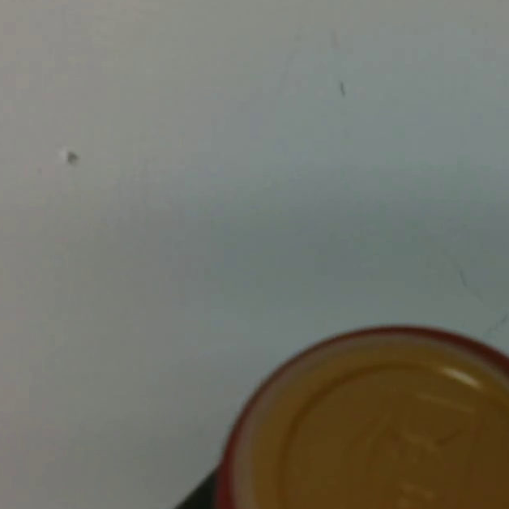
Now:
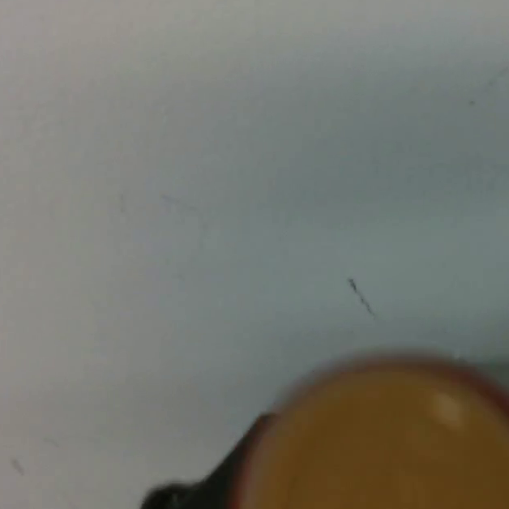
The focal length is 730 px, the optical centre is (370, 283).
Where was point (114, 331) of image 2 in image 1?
out of view
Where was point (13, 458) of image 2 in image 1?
out of view
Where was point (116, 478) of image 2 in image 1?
out of view
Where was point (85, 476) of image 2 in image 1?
out of view
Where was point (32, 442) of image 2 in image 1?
out of view
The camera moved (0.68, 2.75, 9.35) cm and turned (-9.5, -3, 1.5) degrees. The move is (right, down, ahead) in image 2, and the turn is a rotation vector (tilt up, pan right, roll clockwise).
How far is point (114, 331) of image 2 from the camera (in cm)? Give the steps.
Match in image 1: out of view, so can't triangulate
Estimated depth ≈ 15.9 cm
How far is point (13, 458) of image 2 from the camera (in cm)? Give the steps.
Match in image 1: out of view, so can't triangulate
Estimated depth ≈ 20.2 cm
